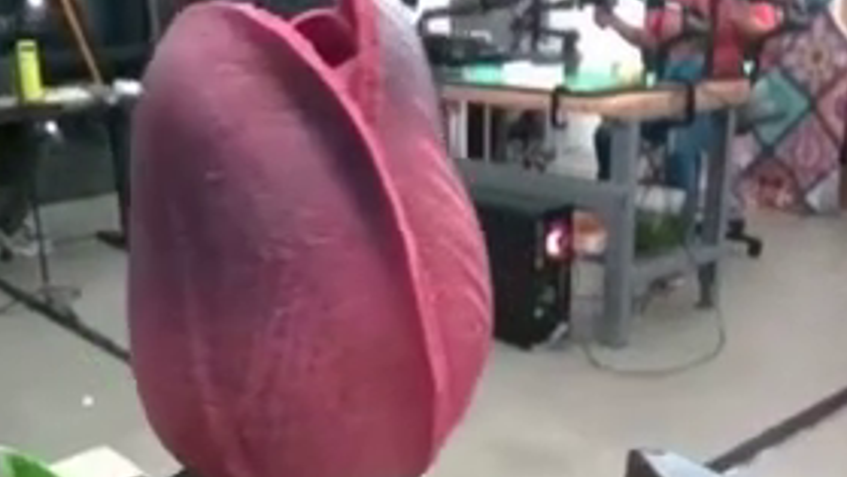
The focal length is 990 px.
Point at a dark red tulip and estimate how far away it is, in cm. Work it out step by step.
Position in the image: (308, 259)
Endpoints: (129, 296), (466, 195)
Apparent span = √((466 - 129)² + (296 - 195)²) = 352 px
Physical span ≈ 3.5 cm
Distance = focal length · physical span / apparent span = 990 · 3.5 / 352 = 9.8 cm
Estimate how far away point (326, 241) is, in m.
0.092
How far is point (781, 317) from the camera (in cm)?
364.5
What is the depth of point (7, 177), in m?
4.542
